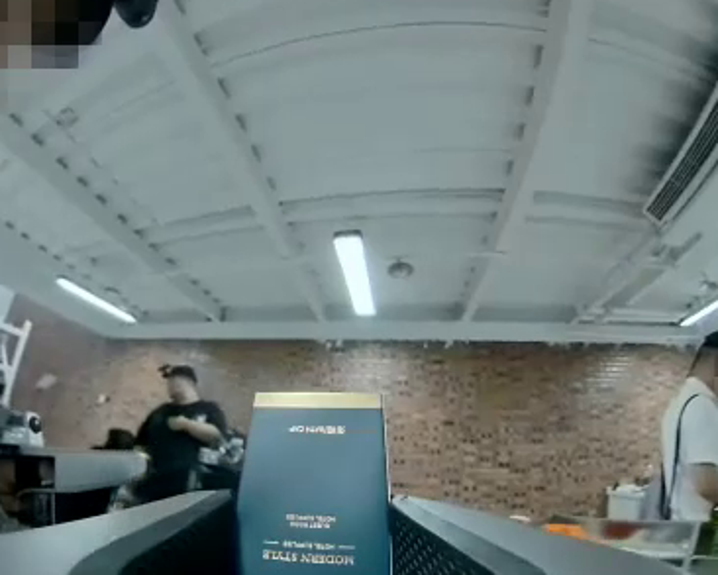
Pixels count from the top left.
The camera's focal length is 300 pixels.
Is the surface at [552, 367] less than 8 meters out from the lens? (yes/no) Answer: Yes.
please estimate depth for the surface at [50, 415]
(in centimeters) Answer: 389.2 centimeters.
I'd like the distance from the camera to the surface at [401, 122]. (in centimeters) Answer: 215.5 centimeters.
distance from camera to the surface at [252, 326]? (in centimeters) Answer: 467.9 centimeters.
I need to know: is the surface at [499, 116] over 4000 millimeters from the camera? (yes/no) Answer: No.
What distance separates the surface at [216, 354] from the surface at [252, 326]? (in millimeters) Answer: 782 millimeters.
